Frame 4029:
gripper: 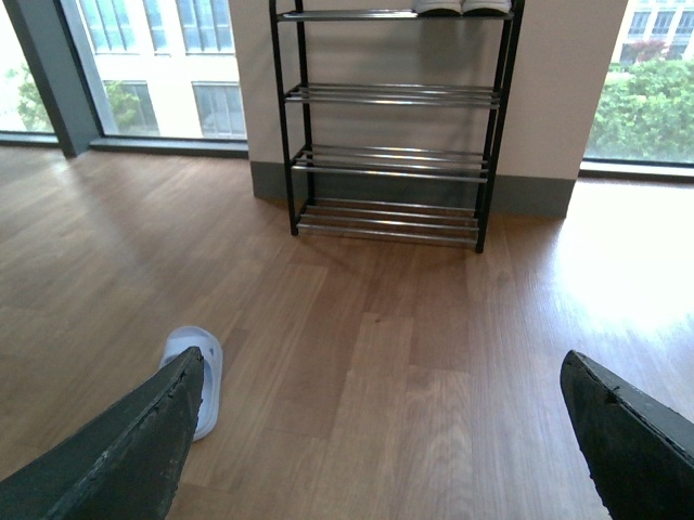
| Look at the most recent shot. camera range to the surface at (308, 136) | 1.33m |
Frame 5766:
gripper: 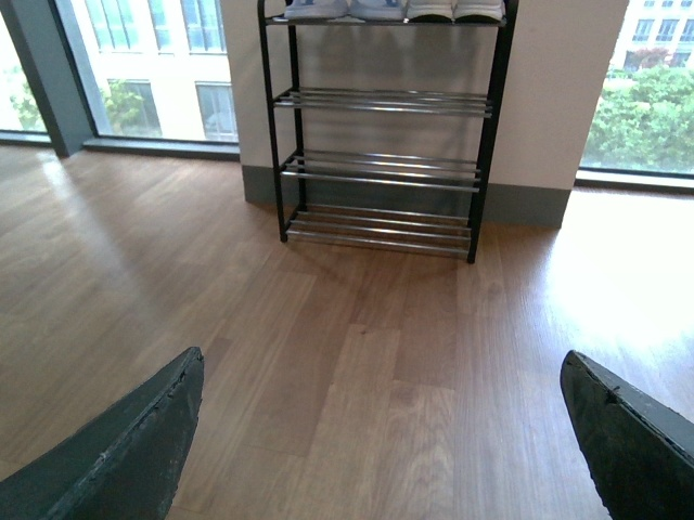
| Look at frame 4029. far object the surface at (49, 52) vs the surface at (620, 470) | the surface at (49, 52) |
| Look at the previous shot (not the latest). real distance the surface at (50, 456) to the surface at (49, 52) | 2.08m |
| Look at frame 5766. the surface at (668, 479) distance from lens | 0.07m |
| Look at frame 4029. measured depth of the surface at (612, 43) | 1.07m |
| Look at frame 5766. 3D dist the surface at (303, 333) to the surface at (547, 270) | 0.62m |
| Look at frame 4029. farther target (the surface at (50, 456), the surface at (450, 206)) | the surface at (450, 206) |
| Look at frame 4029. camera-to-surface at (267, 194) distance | 1.44m |
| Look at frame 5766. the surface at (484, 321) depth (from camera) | 0.89m |
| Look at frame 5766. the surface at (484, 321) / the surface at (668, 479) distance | 0.85m |
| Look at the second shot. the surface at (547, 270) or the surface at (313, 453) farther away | the surface at (547, 270) |
